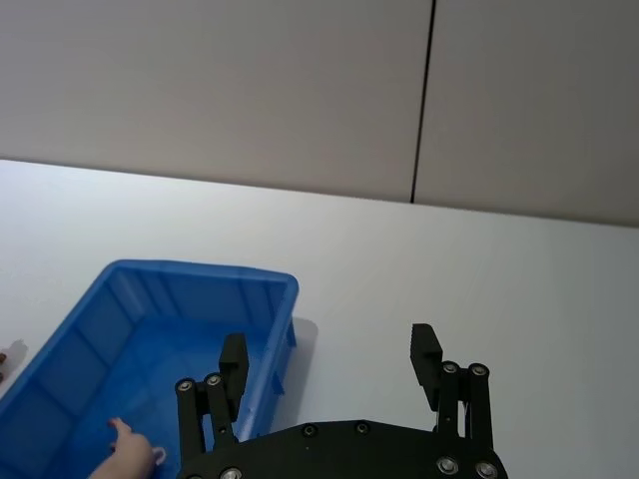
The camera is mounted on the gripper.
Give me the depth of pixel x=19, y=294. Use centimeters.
44.0
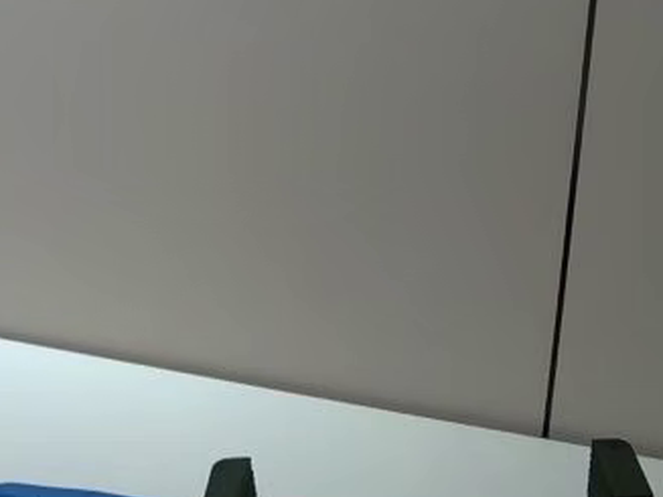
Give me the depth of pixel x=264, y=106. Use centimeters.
56.4
